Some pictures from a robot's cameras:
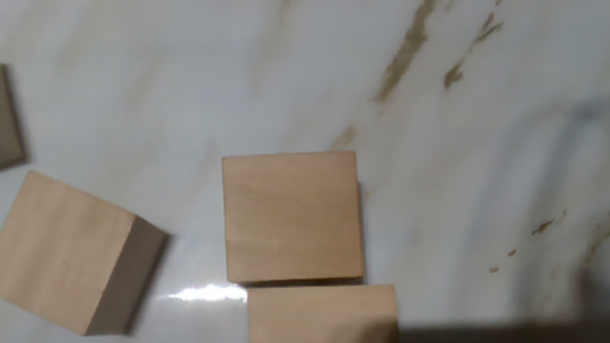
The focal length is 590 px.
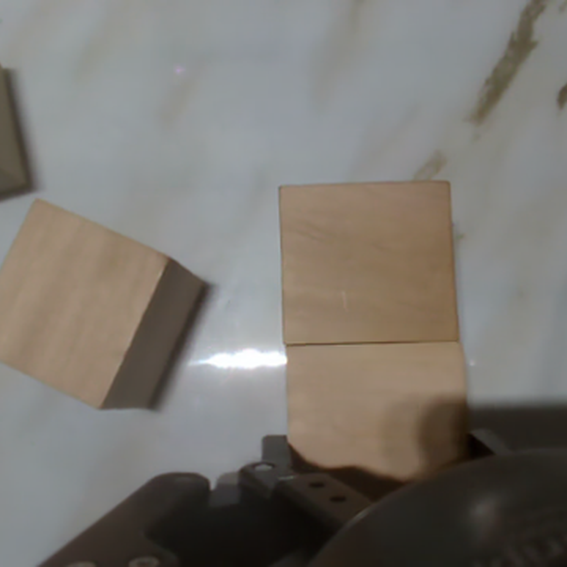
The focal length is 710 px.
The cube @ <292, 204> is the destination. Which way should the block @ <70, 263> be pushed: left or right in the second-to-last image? Right.
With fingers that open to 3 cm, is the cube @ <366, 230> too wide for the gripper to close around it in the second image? Yes.
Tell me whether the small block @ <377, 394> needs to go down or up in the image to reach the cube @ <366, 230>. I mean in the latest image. Up.
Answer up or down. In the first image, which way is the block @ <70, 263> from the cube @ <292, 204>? Down.
